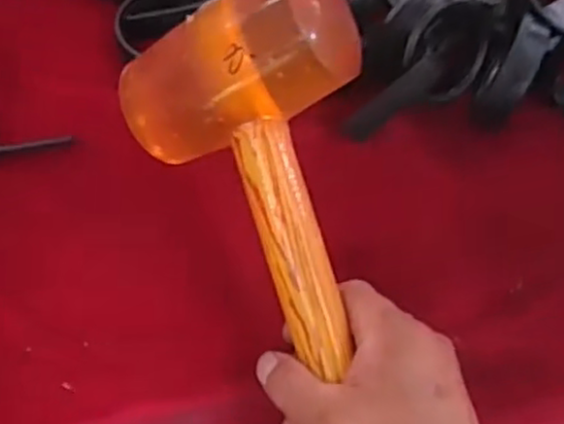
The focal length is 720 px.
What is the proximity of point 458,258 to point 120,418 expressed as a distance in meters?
0.233

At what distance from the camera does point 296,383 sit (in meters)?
0.356

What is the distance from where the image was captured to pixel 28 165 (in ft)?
1.475

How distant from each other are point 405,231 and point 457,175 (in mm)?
55

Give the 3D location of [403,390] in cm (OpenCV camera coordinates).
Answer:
(5.5, 8.2, 33.4)

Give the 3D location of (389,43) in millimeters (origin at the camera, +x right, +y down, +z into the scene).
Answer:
(67, -106, 485)

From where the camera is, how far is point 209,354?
1.288 feet

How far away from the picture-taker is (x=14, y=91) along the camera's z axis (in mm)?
492

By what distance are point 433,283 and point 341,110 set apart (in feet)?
0.427

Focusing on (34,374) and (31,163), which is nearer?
(34,374)

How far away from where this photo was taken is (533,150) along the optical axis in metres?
0.513

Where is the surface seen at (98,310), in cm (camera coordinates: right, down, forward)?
(-10.7, 5.7, 40.7)

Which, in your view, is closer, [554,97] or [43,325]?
[43,325]

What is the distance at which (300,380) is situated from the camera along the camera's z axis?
0.357 m

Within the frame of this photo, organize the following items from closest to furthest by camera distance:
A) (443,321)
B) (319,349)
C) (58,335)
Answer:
1. (319,349)
2. (58,335)
3. (443,321)

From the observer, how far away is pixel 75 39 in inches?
20.22

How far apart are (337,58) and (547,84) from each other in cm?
21.7

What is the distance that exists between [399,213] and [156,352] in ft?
0.612

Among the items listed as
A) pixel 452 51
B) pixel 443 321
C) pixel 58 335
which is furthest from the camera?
pixel 452 51

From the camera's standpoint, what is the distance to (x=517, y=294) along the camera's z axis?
45.2cm

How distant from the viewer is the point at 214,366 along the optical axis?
15.32 inches

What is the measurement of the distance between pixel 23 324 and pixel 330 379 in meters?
0.178

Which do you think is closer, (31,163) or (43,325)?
(43,325)
